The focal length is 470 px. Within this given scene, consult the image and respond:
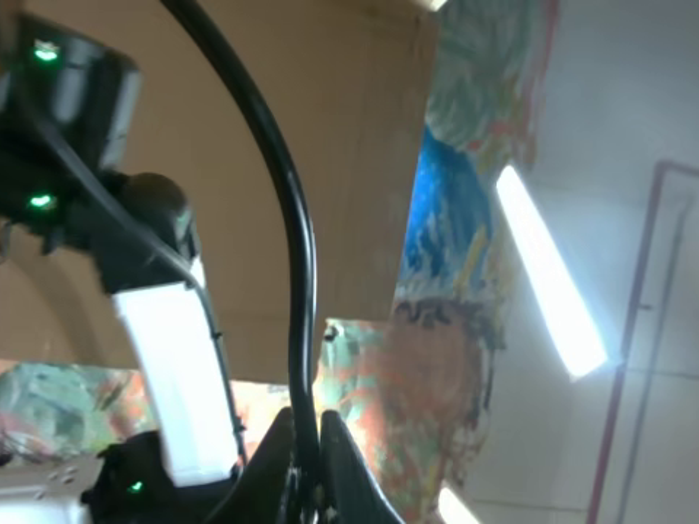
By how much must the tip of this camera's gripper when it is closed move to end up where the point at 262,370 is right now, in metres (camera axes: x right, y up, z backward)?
(-0.174, -0.193, -0.884)

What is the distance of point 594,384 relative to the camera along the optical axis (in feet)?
8.577

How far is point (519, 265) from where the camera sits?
117.48 inches

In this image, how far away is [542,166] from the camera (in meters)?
2.676

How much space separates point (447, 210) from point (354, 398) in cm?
125.0

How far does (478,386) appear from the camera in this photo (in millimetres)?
3075

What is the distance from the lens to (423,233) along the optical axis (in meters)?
2.815

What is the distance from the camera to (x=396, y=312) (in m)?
2.861

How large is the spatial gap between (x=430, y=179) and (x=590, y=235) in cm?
91.0

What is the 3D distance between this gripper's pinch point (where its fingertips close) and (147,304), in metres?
0.252

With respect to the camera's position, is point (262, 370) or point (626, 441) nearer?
point (262, 370)

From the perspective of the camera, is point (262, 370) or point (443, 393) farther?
point (443, 393)

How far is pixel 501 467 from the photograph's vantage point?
3.016 metres

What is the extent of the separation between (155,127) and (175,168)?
0.274ft

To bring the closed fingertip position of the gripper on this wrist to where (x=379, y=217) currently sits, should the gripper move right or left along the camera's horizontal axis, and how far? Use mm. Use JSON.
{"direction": "right", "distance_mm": 70}

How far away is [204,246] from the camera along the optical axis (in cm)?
92.3

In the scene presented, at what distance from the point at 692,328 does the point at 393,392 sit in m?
1.602

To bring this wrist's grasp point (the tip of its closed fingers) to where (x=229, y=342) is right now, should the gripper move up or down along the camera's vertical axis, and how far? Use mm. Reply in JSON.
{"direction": "down", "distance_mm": 132}

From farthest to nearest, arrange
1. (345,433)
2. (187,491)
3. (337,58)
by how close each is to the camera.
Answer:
(337,58)
(187,491)
(345,433)

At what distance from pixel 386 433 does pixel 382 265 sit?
2.204 metres

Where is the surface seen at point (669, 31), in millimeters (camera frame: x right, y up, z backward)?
(1622, 1176, -2511)

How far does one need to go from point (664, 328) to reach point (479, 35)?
1.826m

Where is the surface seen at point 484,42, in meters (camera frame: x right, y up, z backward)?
(0.741, 1.213, -2.665)

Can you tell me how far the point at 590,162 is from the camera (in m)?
2.628

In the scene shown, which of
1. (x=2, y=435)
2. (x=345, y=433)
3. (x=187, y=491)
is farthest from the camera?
(x=2, y=435)

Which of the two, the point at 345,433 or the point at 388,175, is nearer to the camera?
the point at 345,433

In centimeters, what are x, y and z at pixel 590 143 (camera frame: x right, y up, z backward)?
(128.7, 63.6, -261.9)
